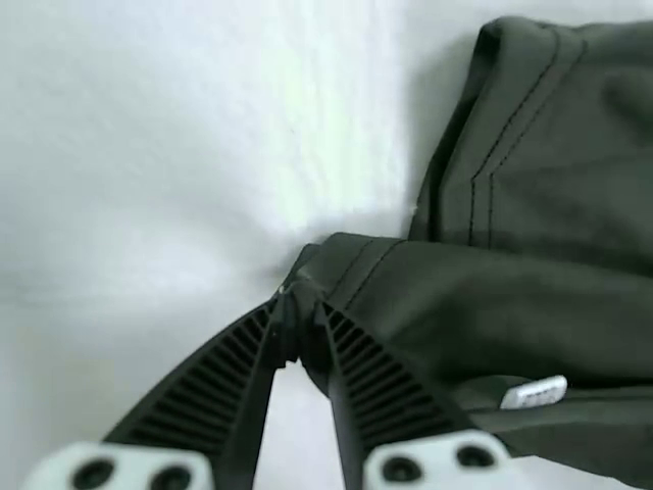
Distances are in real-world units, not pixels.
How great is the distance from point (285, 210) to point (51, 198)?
0.243 feet

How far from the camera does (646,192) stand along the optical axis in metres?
0.139

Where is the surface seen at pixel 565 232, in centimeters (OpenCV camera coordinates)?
(7.5, -0.4, 14.5)

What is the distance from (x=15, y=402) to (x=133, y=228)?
0.308 ft

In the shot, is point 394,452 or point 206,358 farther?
point 206,358

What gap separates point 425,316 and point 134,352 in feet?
0.350

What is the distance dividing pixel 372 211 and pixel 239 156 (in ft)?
0.149

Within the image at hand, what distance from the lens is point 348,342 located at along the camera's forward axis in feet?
0.355

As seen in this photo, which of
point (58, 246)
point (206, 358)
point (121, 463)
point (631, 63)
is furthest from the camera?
point (58, 246)

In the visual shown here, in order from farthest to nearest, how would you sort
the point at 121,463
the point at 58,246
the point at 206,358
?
the point at 58,246, the point at 206,358, the point at 121,463

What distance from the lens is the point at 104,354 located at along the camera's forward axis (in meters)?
0.171

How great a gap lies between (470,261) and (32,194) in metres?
0.139

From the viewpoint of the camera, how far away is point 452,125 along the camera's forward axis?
137 millimetres

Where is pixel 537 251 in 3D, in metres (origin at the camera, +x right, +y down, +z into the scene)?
(0.068, 0.002, 0.148)

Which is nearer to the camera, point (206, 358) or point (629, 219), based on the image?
point (206, 358)

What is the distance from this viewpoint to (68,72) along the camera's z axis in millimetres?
132

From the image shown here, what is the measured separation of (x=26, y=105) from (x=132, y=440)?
0.108m

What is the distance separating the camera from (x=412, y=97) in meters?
0.134

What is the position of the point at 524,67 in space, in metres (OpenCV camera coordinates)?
(0.054, -0.048, 0.126)

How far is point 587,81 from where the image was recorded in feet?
0.424

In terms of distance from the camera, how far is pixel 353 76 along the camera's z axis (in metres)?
0.132

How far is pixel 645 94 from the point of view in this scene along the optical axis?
128 millimetres

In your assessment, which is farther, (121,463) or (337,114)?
(337,114)
